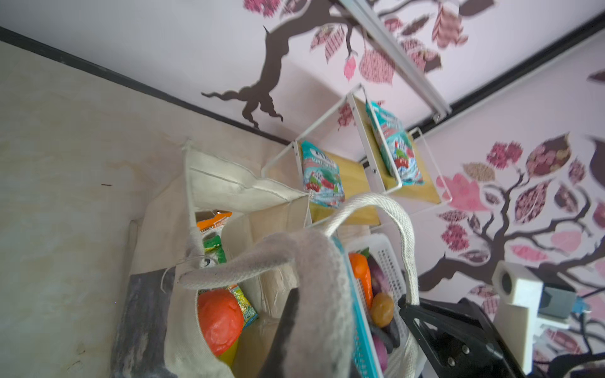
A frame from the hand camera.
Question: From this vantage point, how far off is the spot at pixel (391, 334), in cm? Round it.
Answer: 64

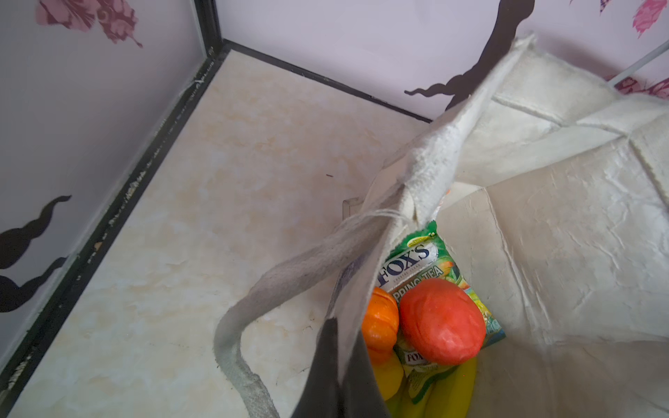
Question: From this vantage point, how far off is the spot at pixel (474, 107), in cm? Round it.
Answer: 10

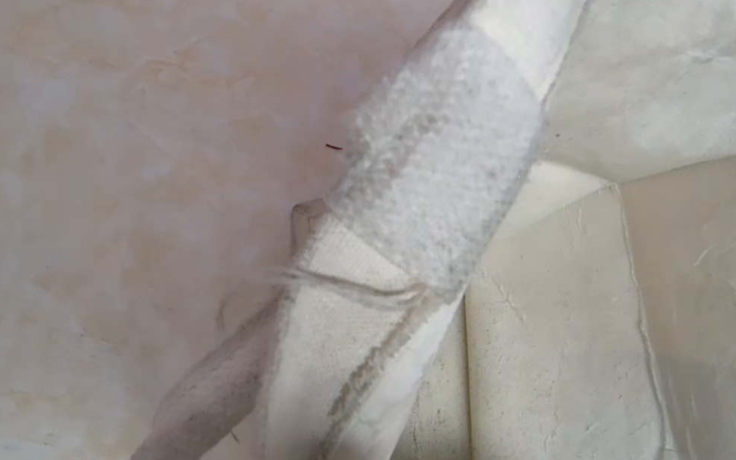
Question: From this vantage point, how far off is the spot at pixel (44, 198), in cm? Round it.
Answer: 31

